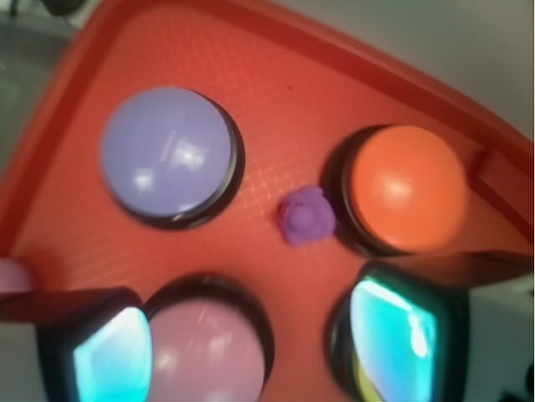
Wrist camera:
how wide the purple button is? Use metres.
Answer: 0.07
